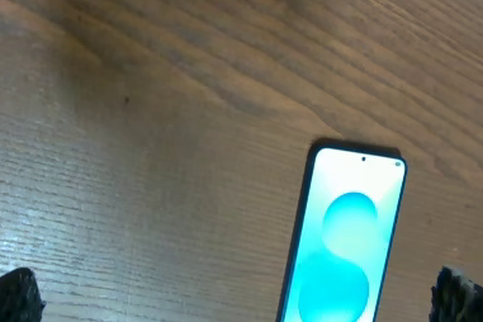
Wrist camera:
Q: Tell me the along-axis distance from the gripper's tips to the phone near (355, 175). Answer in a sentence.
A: The forward distance from the fingertips along the approach axis to the phone near (355, 175) is 16.6 centimeters.
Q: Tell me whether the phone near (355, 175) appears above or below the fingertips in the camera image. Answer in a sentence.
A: The phone near (355, 175) appears above the fingertips in the camera image.
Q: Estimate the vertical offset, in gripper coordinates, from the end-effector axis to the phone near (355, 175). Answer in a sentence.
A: The up/down move of the end effector in its own frame that lines it up with the phone near (355, 175) is 6.1 centimeters down.
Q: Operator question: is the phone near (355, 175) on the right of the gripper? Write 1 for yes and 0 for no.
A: 1
